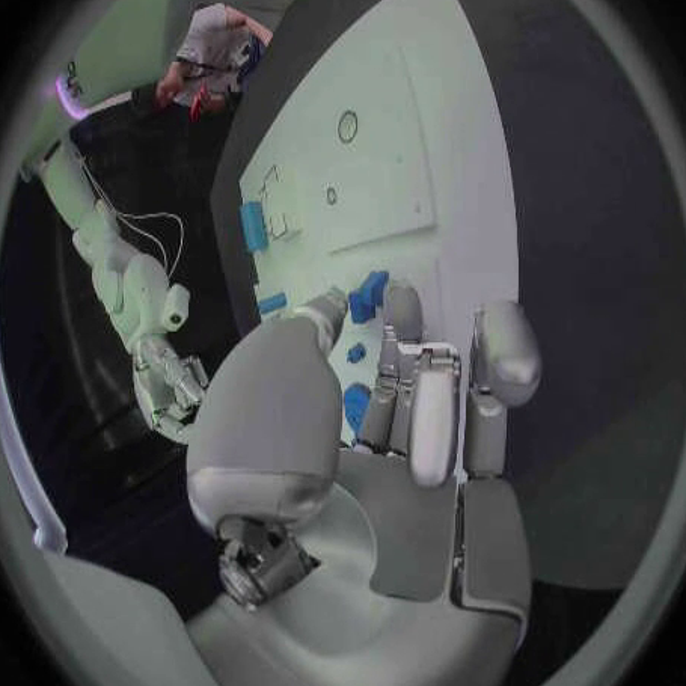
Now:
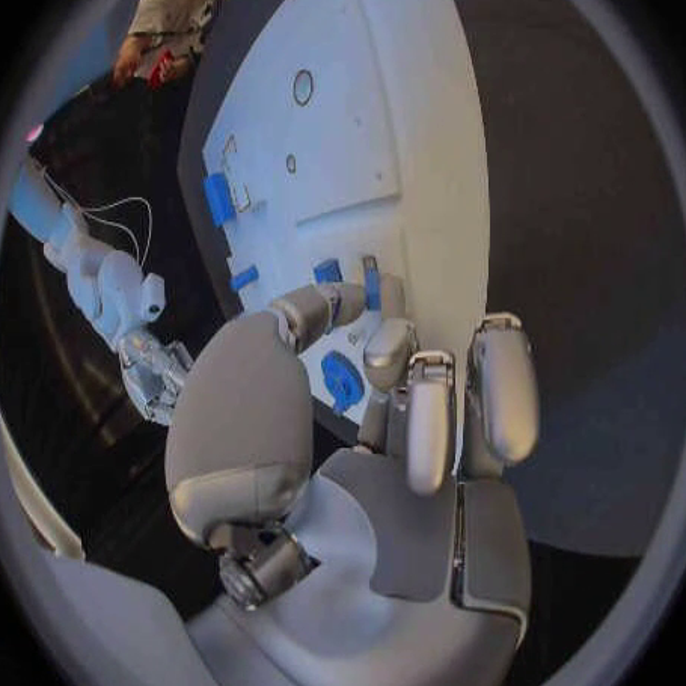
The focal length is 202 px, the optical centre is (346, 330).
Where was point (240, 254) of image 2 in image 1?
[268, 281]
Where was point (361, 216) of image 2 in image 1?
[397, 246]
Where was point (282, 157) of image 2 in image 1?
[323, 189]
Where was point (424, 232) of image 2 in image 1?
[456, 261]
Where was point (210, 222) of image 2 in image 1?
[240, 249]
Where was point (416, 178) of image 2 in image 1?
[450, 211]
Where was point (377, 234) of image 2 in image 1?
[412, 263]
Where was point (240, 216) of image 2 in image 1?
[273, 244]
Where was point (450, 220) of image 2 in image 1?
[480, 249]
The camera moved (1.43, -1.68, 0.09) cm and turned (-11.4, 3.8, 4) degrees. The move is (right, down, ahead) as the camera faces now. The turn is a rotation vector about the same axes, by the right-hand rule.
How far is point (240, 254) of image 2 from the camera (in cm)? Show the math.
Match in image 1: (268, 281)
Lens distortion: too large to triangulate
Depth by eye ≈ 28.3 cm
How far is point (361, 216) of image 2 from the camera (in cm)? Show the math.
Match in image 1: (397, 246)
Lens distortion: too large to triangulate
Depth by eye ≈ 13.4 cm
